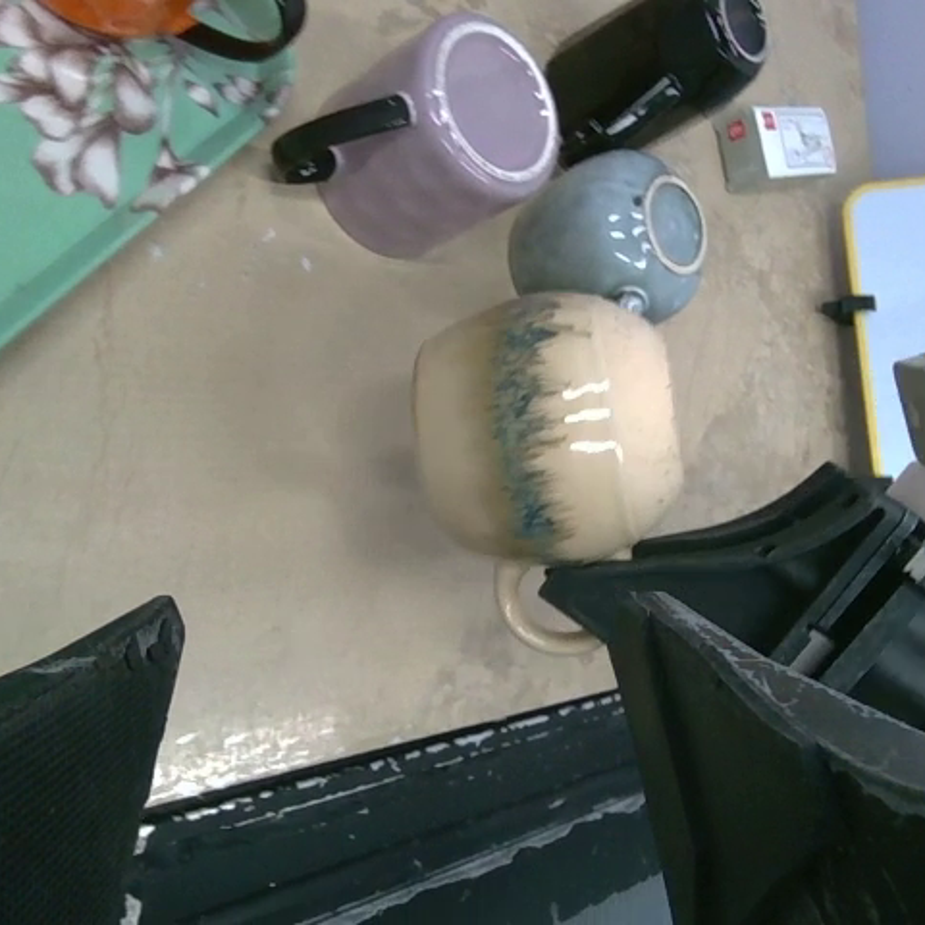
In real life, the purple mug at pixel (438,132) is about 117 millimeters long.
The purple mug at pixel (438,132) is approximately 81 millimeters in width.
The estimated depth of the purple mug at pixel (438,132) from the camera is 337 millimeters.
